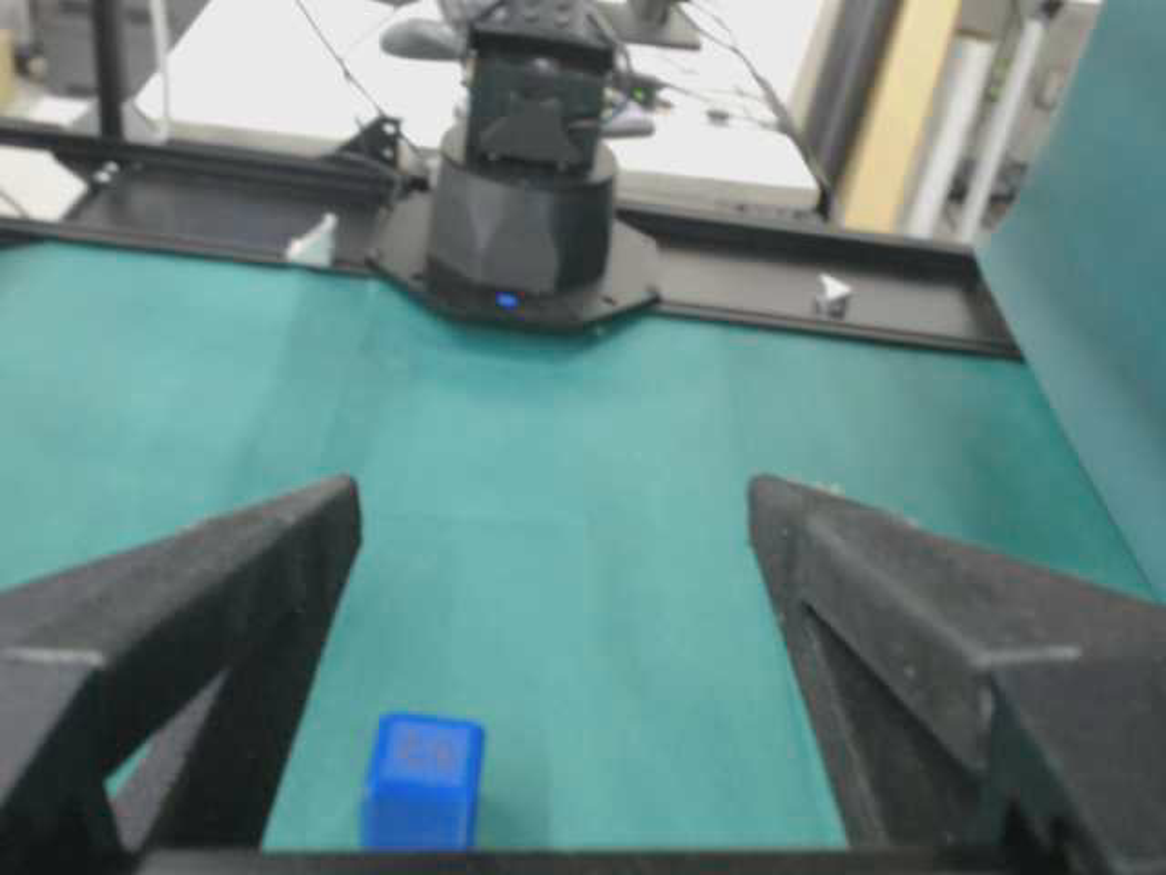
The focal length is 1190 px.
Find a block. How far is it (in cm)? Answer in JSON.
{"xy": [423, 782], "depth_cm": 41.3}
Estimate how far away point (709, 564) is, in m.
0.589
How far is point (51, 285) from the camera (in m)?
0.693
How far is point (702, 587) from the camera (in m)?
0.574
